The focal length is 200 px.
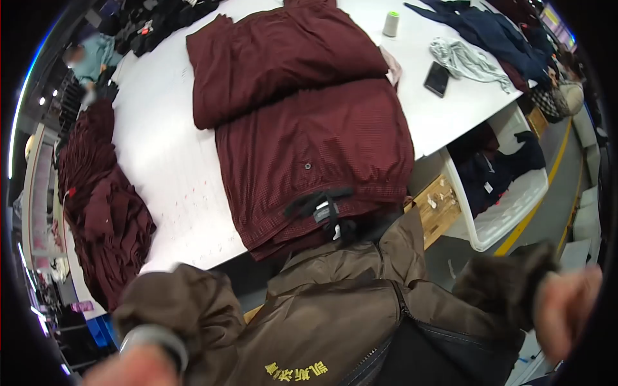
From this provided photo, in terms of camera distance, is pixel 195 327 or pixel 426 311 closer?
pixel 195 327

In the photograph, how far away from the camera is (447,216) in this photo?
2.001 feet

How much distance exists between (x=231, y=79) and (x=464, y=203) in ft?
2.83

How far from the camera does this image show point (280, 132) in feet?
1.41

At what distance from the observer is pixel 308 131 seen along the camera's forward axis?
431mm

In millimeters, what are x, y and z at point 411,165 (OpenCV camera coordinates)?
(213, -57, 384)

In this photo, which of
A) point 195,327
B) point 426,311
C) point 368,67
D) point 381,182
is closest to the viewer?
point 195,327

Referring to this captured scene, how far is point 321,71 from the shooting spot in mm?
416

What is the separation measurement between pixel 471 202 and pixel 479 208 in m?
0.09

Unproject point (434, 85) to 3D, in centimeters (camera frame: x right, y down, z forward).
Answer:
(38.6, -33.6, 46.7)

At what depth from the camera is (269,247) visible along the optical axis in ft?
1.32

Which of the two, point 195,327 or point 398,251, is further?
point 398,251

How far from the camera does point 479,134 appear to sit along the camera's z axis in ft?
2.83

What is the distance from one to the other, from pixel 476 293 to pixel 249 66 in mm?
655

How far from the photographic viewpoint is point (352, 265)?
396 millimetres

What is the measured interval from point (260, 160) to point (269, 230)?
0.16m

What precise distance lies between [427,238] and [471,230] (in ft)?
0.66

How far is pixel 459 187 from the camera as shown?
597 millimetres

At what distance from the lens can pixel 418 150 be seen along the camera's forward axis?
1.449 feet

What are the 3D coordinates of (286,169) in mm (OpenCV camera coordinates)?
(-52, -49, 412)

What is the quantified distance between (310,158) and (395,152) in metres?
0.19

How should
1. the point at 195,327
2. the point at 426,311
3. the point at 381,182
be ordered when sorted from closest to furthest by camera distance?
1. the point at 195,327
2. the point at 426,311
3. the point at 381,182

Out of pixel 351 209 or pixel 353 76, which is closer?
pixel 351 209
